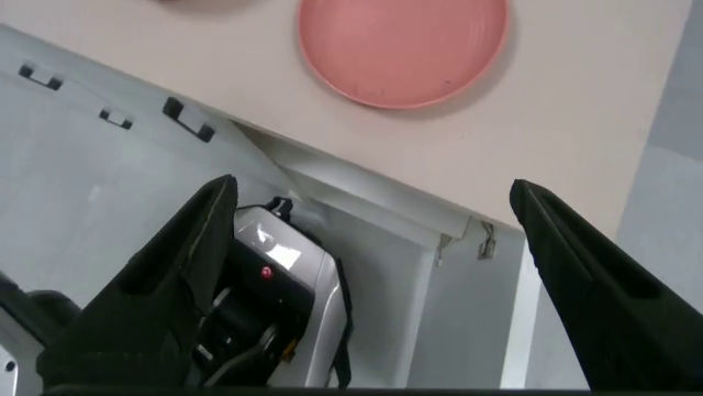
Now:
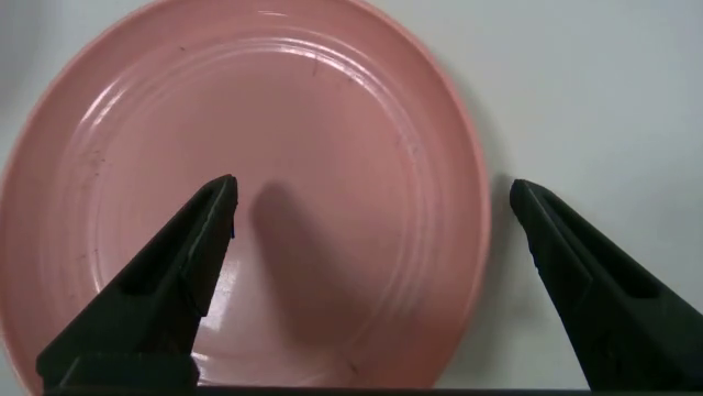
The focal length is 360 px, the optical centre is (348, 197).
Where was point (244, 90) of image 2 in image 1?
out of view
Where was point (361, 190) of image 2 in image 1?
[451, 25]
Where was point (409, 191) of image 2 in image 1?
[474, 23]
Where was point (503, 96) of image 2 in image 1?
out of view
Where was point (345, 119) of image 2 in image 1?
out of view
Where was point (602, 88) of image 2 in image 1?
out of view
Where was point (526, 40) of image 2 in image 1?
out of view
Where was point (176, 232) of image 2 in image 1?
on the gripper
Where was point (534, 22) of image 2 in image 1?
out of view
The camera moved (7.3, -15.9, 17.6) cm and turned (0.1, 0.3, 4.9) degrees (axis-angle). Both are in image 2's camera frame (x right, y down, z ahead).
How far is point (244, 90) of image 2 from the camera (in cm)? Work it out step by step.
Same point in image 1: out of view, so can't triangulate
Estimated depth ≈ 15.6 cm
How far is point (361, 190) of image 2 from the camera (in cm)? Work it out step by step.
Same point in image 1: (451, 25)
Lens distortion: small
With the camera's turn undone = (451, 25) rotated by (-0.1, -0.3, -4.9) degrees = (434, 18)
Parallax in y = 18 - 190 = -172 px
Pixels from centre = 18 - 197 = -179 px
Depth = (focal length · move down - pixels from centre · move ahead) / parallax = (360 · (-15.9) - (-179) · 17.6) / (-172) = (-5724 - (-3150.4)) / (-172) = -2573.6 / (-172) = 15.0 cm
